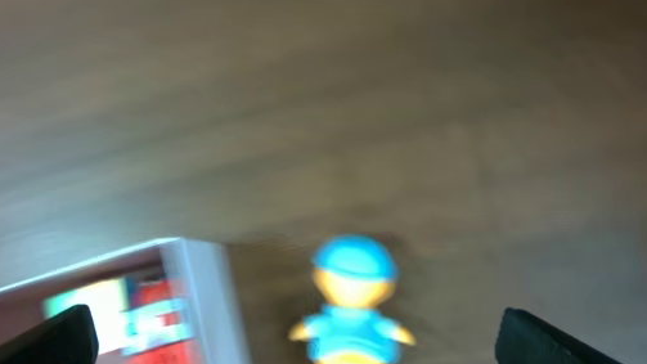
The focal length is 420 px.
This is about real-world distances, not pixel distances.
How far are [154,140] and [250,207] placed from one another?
4.33 inches

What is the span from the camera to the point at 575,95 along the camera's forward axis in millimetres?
348

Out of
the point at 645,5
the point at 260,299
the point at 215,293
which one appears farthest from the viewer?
the point at 645,5

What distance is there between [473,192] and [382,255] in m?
0.097

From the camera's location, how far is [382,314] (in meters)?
0.325

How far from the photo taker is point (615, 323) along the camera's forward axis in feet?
1.022

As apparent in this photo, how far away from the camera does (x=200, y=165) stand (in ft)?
1.184

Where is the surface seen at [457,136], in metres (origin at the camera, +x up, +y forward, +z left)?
(0.037, 0.348, -0.109)

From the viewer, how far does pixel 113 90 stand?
0.383m

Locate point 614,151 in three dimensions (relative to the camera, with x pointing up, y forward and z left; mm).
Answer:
(24, 336, -227)

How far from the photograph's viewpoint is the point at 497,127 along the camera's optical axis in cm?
34.7

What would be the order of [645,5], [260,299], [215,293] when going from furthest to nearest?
[645,5]
[260,299]
[215,293]

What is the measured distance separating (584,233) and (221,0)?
1.214 ft

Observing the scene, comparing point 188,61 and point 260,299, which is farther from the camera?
point 188,61

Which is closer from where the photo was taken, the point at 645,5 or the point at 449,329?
the point at 449,329

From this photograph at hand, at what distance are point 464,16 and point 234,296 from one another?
0.310m

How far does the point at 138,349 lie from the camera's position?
0.267 meters

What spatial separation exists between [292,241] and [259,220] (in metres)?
0.033

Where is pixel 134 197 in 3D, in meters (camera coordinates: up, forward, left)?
(-0.014, 0.360, 0.167)

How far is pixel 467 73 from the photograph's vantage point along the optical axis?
1.176 feet

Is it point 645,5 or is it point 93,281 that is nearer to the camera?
point 93,281

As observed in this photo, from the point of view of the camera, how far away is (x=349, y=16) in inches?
14.89

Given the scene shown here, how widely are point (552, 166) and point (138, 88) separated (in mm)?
365
